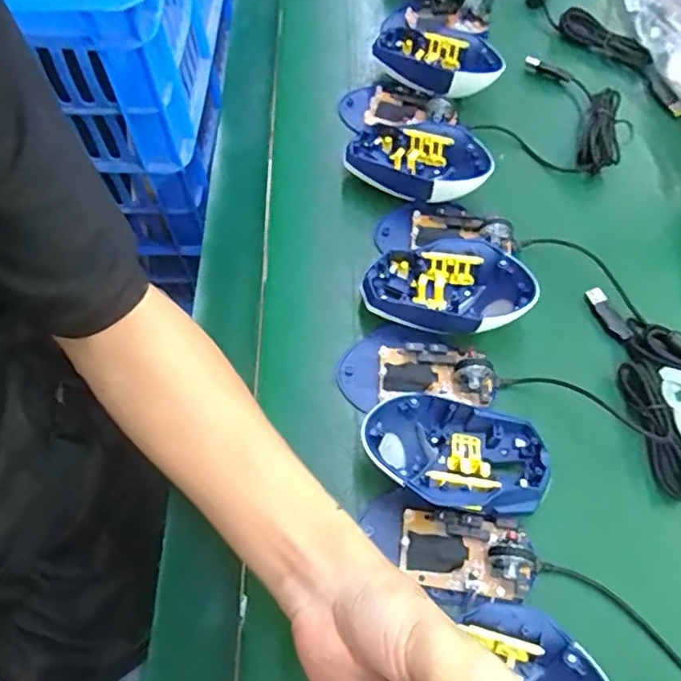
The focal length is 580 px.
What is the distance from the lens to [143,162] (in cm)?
53.6

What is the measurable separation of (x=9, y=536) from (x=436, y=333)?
31.4cm

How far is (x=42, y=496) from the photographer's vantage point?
0.380 meters

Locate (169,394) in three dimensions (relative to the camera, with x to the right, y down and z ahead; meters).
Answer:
(-0.097, 0.031, 0.328)

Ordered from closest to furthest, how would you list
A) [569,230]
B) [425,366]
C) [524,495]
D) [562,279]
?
[524,495], [425,366], [562,279], [569,230]

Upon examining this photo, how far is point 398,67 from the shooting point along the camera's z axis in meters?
0.543

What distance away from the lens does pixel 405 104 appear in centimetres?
55.0

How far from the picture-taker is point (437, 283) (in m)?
0.441

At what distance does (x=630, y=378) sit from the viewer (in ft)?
1.346

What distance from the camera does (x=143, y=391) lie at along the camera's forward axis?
0.332 metres

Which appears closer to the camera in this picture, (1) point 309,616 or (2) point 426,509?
(1) point 309,616

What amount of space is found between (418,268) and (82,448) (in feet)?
0.909

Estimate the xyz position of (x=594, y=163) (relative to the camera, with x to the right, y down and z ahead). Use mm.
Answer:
(219, -152, 512)

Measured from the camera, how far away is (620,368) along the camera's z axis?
0.418 m

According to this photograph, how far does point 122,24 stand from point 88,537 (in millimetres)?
368

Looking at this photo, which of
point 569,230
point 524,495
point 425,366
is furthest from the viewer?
point 569,230

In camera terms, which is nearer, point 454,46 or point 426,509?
point 426,509

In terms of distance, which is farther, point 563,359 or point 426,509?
point 563,359

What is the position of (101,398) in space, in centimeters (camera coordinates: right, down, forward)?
(-14.9, 3.7, 36.1)

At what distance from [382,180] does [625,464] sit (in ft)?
0.926

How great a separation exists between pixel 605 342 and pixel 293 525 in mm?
288

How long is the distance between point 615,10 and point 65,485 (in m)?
0.682

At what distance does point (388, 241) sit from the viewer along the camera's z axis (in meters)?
0.481
